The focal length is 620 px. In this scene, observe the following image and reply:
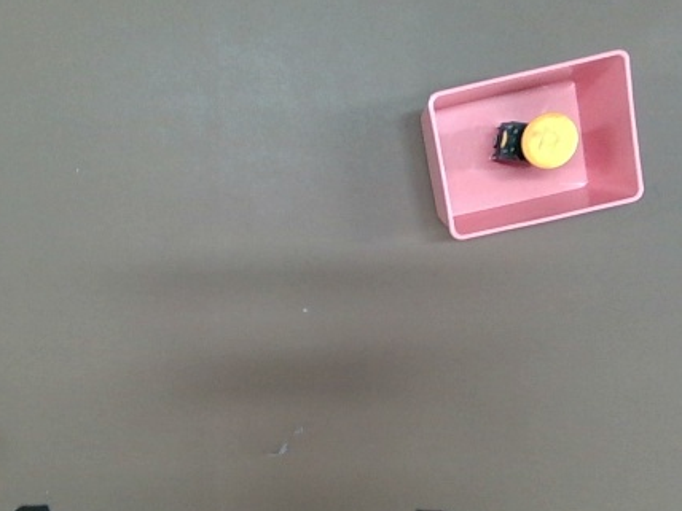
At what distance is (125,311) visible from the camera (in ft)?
1.742

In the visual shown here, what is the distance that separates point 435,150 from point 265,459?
0.315 meters

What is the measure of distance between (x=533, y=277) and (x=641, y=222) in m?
0.102

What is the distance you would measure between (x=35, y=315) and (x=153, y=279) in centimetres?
11.3

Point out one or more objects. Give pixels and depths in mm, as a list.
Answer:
- pink bin [466,212]: 541 mm

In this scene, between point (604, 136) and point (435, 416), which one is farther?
point (435, 416)

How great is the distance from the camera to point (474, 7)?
0.522 meters

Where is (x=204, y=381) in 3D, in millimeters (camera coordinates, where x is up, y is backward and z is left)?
(-114, -545, 124)

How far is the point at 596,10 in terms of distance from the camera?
1.738 ft

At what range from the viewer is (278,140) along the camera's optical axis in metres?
0.523

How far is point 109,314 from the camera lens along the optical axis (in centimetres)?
53.0

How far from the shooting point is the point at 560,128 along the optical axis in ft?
1.501

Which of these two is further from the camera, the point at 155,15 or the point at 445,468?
the point at 445,468

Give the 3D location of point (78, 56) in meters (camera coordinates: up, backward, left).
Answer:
(0.164, -0.500, 0.216)

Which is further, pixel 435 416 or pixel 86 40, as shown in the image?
pixel 435 416

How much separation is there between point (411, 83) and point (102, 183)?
0.272 metres

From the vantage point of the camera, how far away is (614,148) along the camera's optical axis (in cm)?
50.1

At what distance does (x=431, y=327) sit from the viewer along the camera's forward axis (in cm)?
55.5
